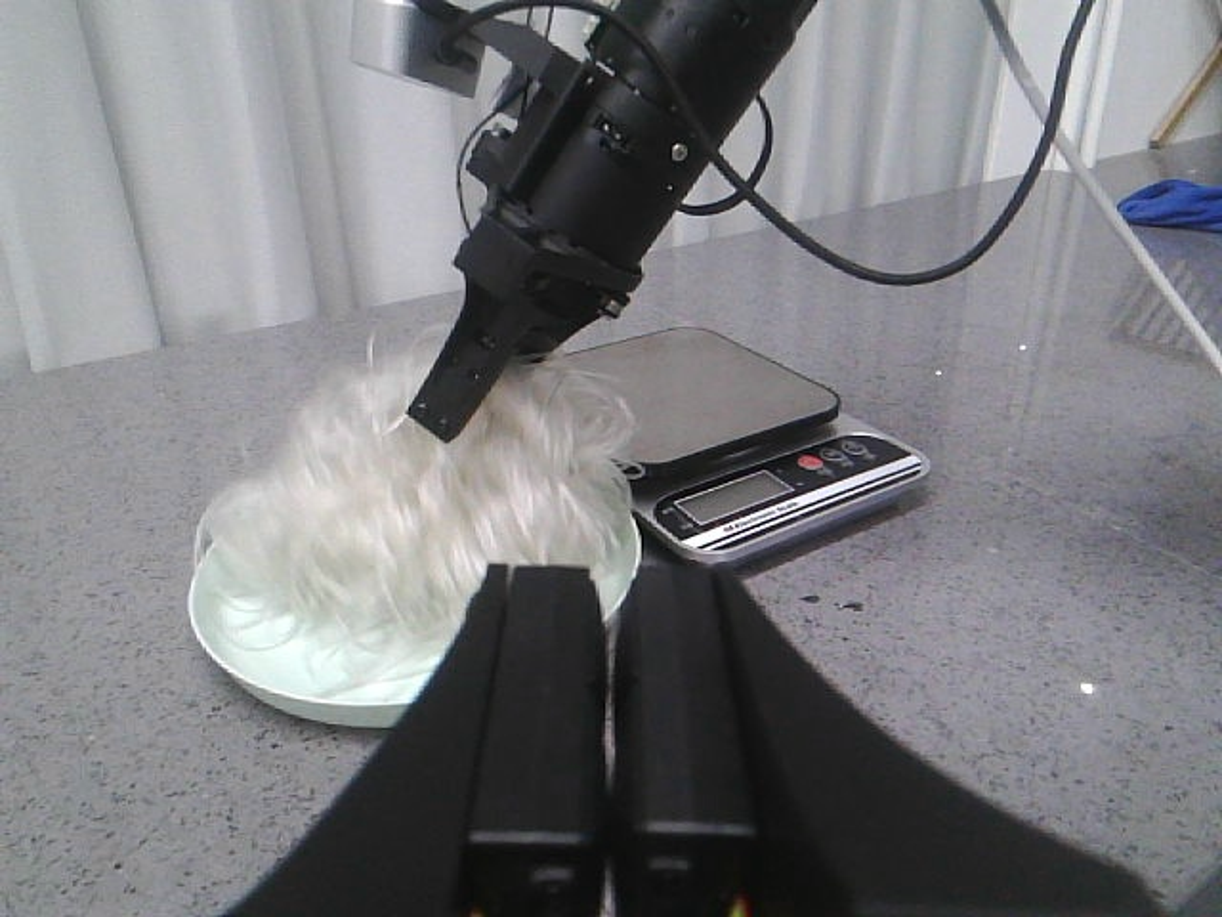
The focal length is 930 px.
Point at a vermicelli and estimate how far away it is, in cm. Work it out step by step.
Location: (422, 505)
Endpoints: (235, 584), (622, 403)
Size in the image = √((622 − 235)² + (584 − 403)²) = 427 px
Physical size ≈ 17.8 cm
Distance from the camera = focal length × physical size / size in the image = 930 × 17.8 / 427 = 38.8 cm
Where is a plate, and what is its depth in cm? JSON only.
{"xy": [323, 686], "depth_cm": 34.2}
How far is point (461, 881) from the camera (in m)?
0.07
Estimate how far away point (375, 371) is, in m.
0.39
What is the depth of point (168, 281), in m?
0.69
